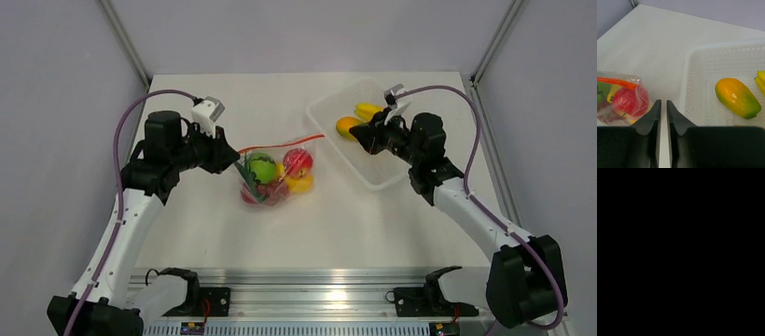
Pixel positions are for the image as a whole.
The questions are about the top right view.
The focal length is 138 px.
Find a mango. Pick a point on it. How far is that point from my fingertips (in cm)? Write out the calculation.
Where the fingertips would meet: at (663, 103), depth ≈ 14.9 cm
Mango: at (737, 98), depth ≈ 29.4 cm
Forward = object depth − fingertip depth = 29.4 − 14.9 = 14.5 cm
Right of the fingertips ≈ 15.8 cm
Down from the fingertips ≈ 0.8 cm
Straight-line distance = √(forward² + right² + down²) = √(14.5² + 15.8² + 0.8²) = 21.5 cm
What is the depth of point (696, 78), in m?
0.362
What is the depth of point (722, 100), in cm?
32.1
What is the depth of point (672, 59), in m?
0.494
